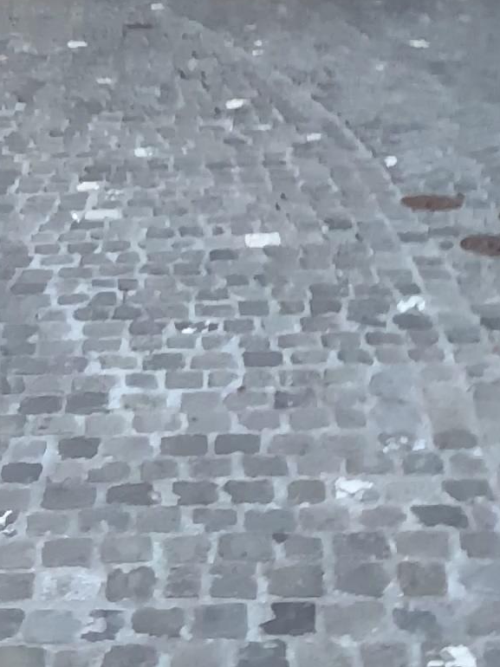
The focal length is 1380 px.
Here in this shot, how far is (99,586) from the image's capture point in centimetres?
238

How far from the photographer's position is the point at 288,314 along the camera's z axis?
3.56 meters

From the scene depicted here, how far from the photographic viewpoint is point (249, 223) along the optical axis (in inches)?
168

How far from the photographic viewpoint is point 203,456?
2.83 m

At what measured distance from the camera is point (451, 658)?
2198mm

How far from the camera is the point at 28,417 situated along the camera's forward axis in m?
3.00

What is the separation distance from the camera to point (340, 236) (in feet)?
13.6

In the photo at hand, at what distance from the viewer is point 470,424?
9.76 ft
